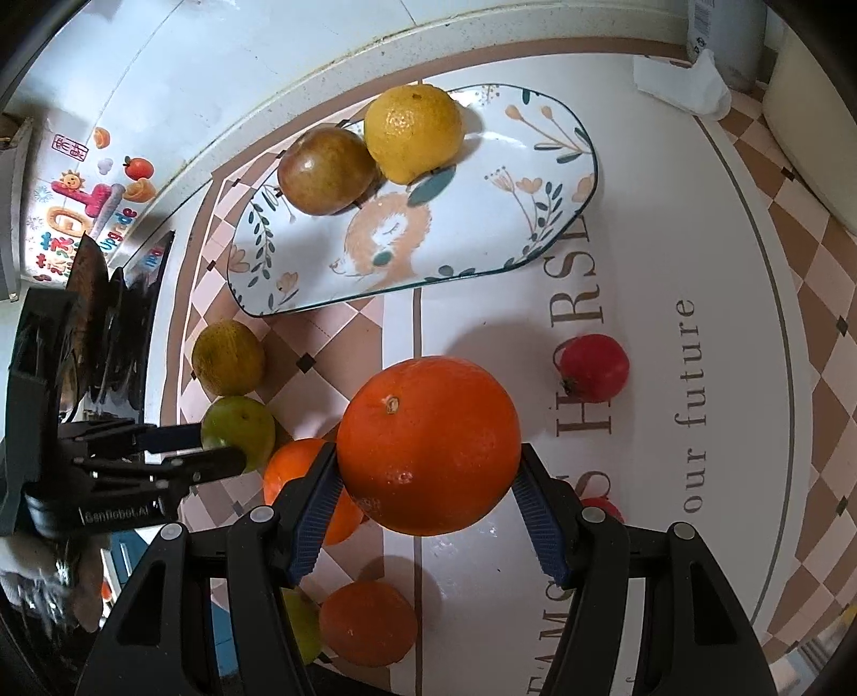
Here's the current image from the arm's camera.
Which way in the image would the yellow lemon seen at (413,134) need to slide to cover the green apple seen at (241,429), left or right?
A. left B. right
A
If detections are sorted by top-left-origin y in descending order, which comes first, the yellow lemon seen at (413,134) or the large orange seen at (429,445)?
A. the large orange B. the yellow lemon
A
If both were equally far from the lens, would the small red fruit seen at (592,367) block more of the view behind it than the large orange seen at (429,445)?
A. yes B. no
B
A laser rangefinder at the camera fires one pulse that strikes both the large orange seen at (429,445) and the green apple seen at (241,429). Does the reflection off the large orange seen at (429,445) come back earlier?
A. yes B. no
A
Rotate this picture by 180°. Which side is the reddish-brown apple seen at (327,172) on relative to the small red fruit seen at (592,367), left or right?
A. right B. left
A
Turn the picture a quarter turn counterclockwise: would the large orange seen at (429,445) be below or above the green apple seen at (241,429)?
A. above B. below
A
